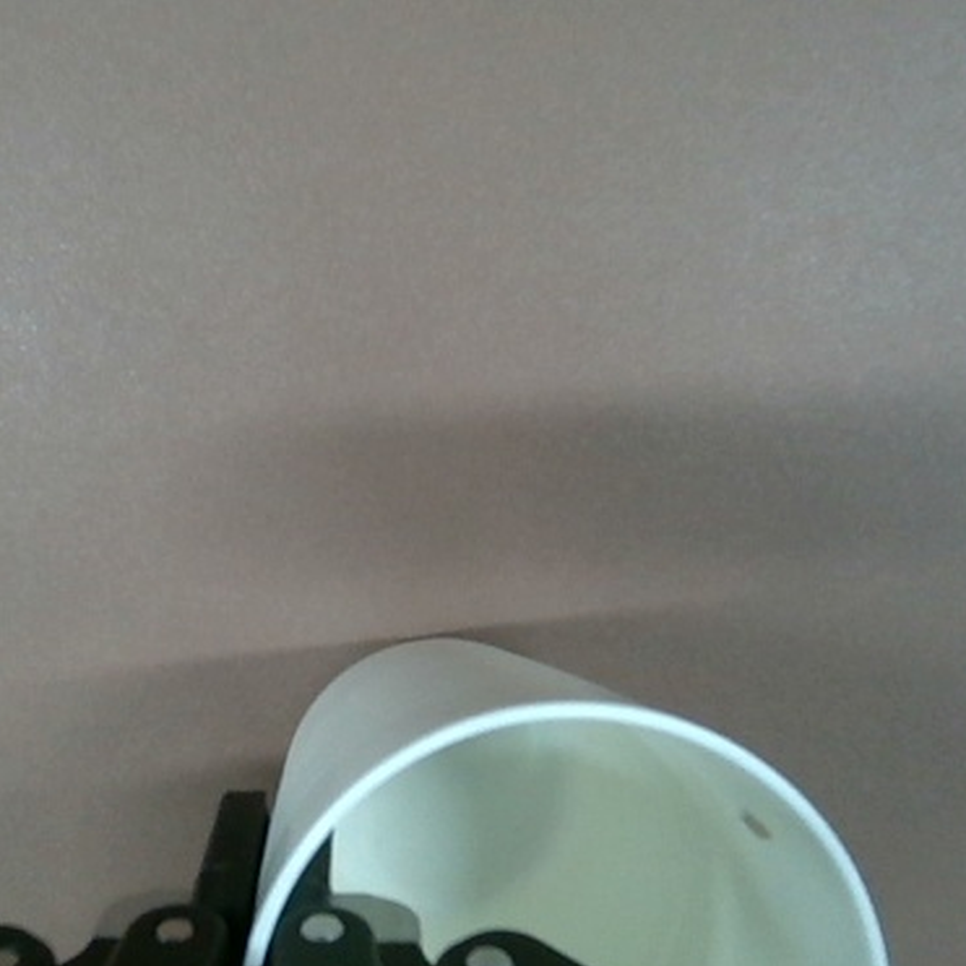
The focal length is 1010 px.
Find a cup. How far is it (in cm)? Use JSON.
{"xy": [480, 785], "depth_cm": 19.7}
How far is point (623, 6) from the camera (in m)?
0.182
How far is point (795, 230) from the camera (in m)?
0.187
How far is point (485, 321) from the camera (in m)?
0.188
